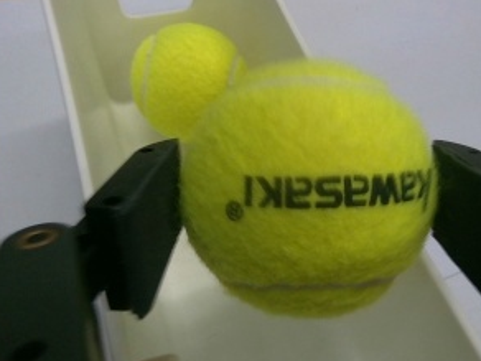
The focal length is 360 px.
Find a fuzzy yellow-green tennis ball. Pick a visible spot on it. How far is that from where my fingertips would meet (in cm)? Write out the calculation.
Where the fingertips would meet: at (297, 179), depth: about 10.8 cm
Fuzzy yellow-green tennis ball: at (308, 192), depth: about 6.3 cm
Forward = object depth - fingertip depth = 6.3 - 10.8 = -4.5 cm
Right of the fingertips: about 0.0 cm
Down from the fingertips: about 0.4 cm
Distance = sqrt(forward^2 + right^2 + down^2) = sqrt((-4.5)^2 + 0.0^2 + 0.4^2) = 4.5 cm
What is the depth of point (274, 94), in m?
0.067
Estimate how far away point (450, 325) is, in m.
0.109
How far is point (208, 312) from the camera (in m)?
0.189
